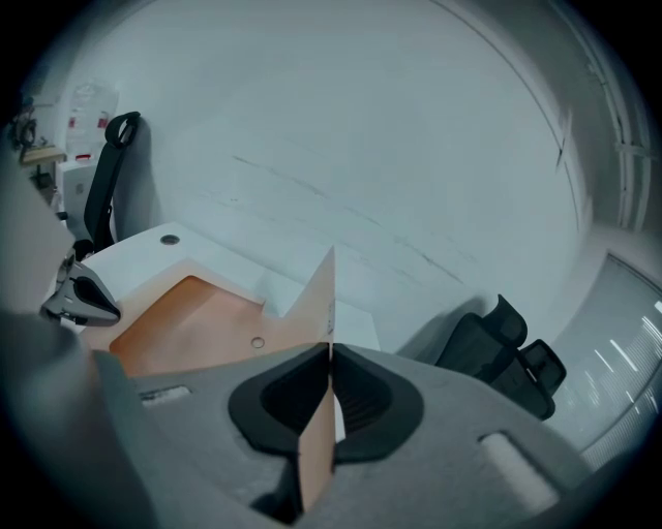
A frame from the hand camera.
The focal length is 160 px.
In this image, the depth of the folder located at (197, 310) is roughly 11 inches.
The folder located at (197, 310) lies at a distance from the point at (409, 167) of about 27 inches.
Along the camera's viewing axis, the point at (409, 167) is 16 inches out.
